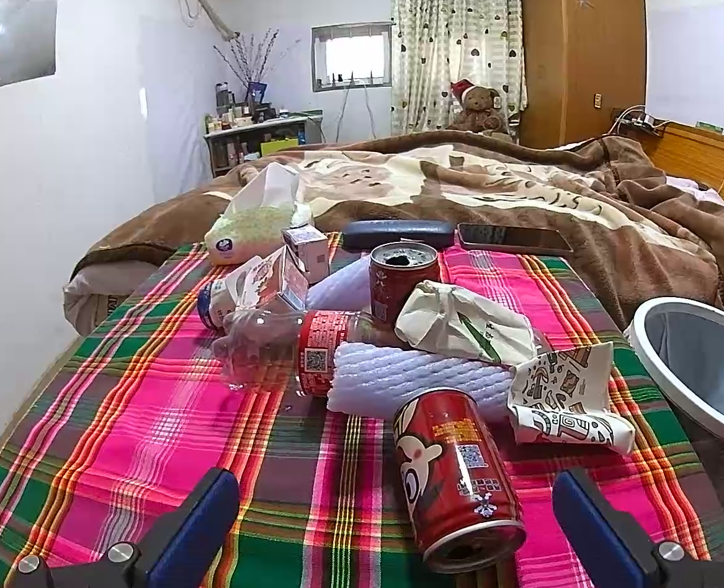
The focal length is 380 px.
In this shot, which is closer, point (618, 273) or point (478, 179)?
point (618, 273)

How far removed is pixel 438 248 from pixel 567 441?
0.331 meters

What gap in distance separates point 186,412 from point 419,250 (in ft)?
0.682

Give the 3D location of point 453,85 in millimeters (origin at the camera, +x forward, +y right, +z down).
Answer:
(2327, 585, -1478)

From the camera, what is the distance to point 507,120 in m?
2.347

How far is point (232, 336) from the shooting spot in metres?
0.245

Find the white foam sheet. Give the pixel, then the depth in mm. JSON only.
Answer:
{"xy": [421, 374], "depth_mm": 202}

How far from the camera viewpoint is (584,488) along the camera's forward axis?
0.081 metres

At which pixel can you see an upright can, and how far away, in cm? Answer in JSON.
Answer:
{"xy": [402, 281], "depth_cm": 25.0}

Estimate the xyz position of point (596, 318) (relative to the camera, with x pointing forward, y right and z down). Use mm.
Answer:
(321, 227, 16)

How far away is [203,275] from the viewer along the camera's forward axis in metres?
0.477

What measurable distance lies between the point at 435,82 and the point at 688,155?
169.0 centimetres

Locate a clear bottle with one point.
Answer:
(291,347)

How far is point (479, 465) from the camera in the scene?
0.142 metres

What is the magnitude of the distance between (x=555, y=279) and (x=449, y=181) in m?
0.774

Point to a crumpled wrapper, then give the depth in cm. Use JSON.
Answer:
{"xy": [463, 322], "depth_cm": 22.5}

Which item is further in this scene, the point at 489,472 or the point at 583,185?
the point at 583,185

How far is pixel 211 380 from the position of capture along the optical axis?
11.15 inches

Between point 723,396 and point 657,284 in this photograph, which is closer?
point 723,396

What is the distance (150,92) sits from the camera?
1584 mm

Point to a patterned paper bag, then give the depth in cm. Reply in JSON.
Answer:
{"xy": [570, 404], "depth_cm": 20.7}

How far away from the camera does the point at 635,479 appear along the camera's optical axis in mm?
164
